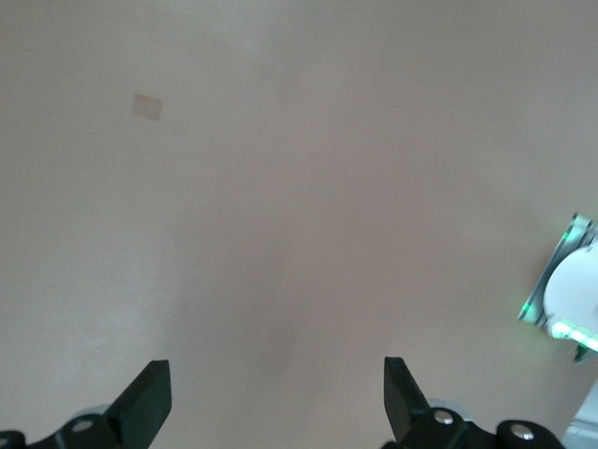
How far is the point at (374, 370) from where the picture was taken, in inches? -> Approx. 21.7 in
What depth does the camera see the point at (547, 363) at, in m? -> Approx. 0.648 m
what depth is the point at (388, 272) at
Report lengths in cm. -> Approx. 51.6 cm
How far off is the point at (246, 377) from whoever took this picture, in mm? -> Approx. 502 mm
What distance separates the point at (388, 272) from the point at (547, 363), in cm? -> Approx. 39.0 cm
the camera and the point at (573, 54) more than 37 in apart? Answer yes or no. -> No
